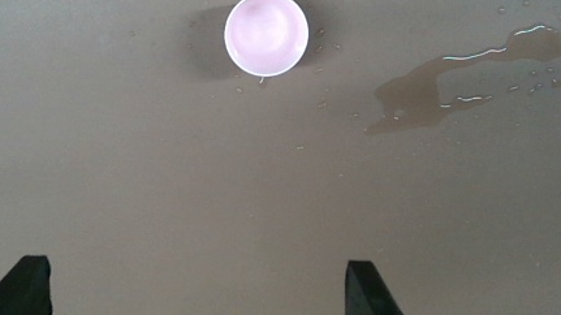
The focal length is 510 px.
TCP to the small round pale-pink plastic cup, side/vertical/depth components? A rough figure will do.
5 cm right; 10 cm up; 37 cm forward
